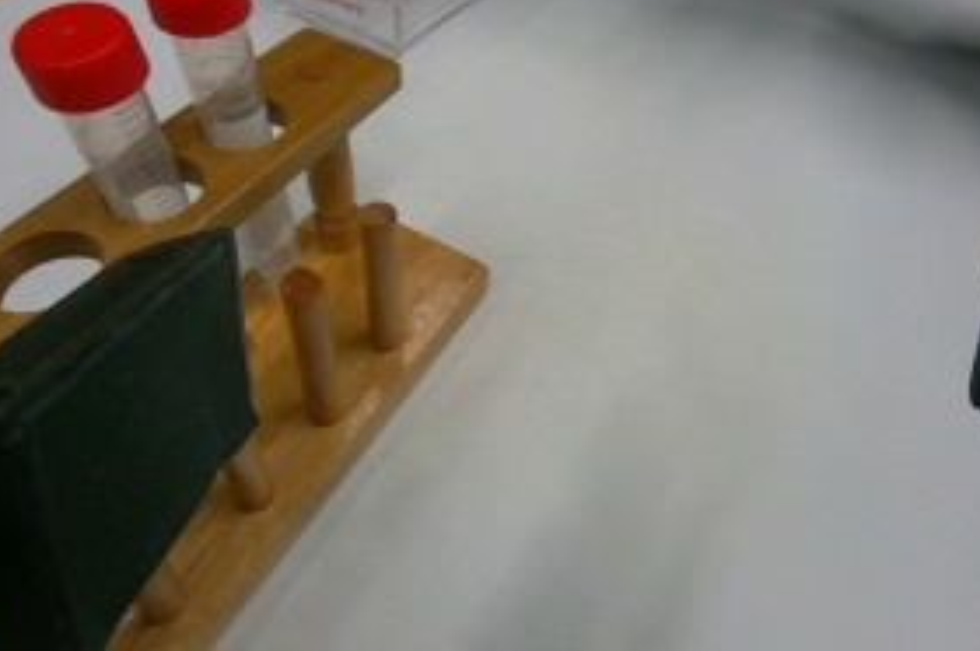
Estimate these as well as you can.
Say how far the wooden tube rack located at x=323, y=78 is from the red cap located at x=78, y=47. Tell me briefly. Somewhere around 8.0 centimeters.
Can you estimate how wide the red cap located at x=78, y=47 actually is? Tell me briefly. Approximately 1.9 centimeters.
Which object, the red cap located at x=78, y=47 or the wooden tube rack, has more distance to the camera? Tell me briefly. Looks like the wooden tube rack.
